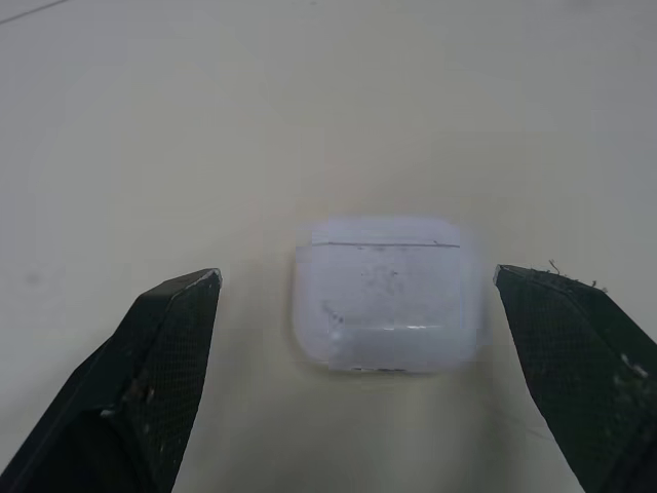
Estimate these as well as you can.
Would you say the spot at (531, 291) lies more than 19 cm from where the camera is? no
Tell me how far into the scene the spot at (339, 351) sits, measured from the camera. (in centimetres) roughly 9 cm
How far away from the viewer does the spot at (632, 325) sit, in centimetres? roughly 6 cm
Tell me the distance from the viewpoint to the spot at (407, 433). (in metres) roughly 0.10 m
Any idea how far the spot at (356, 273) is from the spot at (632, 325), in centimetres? roughly 5 cm
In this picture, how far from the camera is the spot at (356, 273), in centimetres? roughly 9 cm
